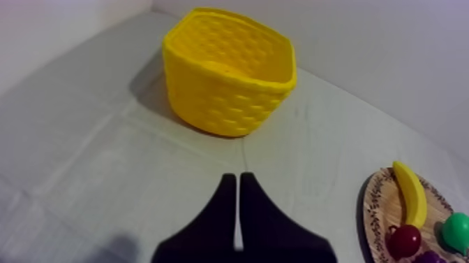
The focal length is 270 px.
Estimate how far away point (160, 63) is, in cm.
51.1
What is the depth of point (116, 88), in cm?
42.1
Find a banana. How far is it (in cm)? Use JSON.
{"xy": [411, 186], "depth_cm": 41.3}
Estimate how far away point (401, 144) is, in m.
0.585
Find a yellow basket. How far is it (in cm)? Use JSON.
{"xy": [218, 93], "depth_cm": 33.9}
